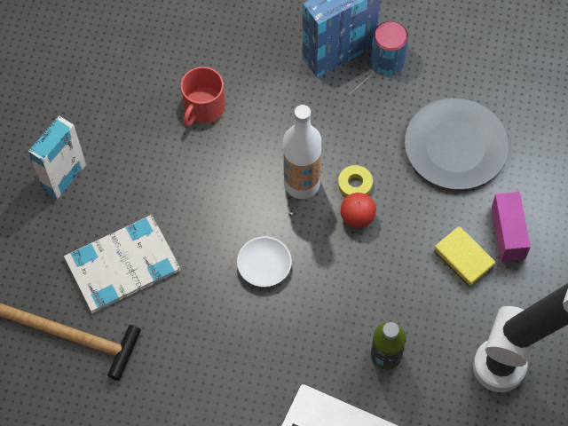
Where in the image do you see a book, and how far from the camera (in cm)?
[122,264], 270.9 cm

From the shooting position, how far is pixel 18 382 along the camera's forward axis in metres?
2.618

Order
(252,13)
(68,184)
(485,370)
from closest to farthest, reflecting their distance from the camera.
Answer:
(485,370)
(68,184)
(252,13)

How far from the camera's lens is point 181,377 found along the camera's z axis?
2.619 m

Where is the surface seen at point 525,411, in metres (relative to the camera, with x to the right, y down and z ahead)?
(0.470, 0.385, 2.584)

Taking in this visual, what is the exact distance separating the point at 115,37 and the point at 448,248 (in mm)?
884

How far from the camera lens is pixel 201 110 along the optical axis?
281.5 cm

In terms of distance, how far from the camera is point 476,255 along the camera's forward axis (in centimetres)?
269.8

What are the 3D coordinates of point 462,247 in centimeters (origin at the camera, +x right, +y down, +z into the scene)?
(36.4, 7.0, 270.6)

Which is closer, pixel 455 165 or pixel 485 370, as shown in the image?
pixel 485 370

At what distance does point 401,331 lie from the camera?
8.329 ft

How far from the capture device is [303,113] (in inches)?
99.49

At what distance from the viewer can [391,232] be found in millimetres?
2750

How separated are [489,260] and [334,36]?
571mm

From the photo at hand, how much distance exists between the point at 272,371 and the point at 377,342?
230mm

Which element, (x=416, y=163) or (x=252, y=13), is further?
(x=252, y=13)

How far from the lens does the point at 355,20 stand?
9.172ft

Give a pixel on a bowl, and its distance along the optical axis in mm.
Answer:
[264,261], 2720 mm

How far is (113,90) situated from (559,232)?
1.003m
